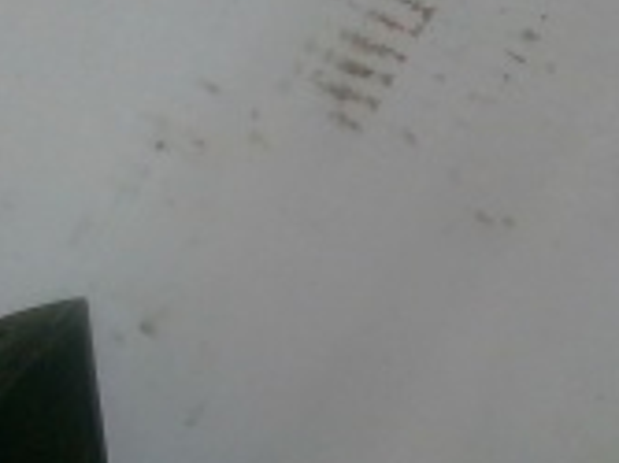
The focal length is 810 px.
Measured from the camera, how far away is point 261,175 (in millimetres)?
336

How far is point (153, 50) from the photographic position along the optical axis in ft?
1.15

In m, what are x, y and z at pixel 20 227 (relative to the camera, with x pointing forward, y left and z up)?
(0.353, 0.122, 0.001)

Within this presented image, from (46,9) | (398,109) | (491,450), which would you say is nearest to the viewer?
(491,450)

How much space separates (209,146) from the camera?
34.2 centimetres

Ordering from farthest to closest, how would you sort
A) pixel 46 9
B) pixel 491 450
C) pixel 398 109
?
1. pixel 46 9
2. pixel 398 109
3. pixel 491 450

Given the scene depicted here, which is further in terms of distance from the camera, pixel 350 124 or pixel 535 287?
pixel 350 124

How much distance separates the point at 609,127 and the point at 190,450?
0.21m

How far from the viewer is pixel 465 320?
315mm

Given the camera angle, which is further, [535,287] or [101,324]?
[101,324]

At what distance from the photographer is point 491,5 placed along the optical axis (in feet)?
1.08

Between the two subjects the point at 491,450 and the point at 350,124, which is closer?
the point at 491,450

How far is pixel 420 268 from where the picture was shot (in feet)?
1.05

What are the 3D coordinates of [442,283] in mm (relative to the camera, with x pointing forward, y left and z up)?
(318, -54, -21)

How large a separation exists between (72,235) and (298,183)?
0.10m

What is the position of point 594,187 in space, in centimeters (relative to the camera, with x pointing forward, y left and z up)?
(31.3, -11.3, 1.7)

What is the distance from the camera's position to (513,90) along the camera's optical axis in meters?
0.32

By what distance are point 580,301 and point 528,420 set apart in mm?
51

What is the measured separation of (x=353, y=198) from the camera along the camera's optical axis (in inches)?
12.93

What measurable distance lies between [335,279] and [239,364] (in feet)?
0.17

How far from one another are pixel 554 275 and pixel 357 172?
89 millimetres

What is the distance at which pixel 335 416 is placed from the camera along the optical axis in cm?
31.9

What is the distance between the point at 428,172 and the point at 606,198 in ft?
0.23
